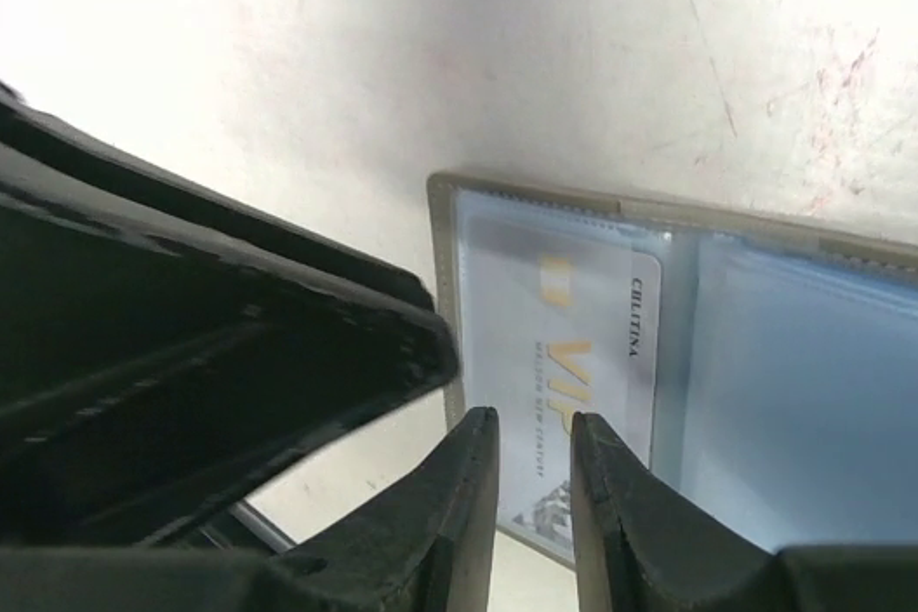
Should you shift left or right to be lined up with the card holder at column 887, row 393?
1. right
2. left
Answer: 1
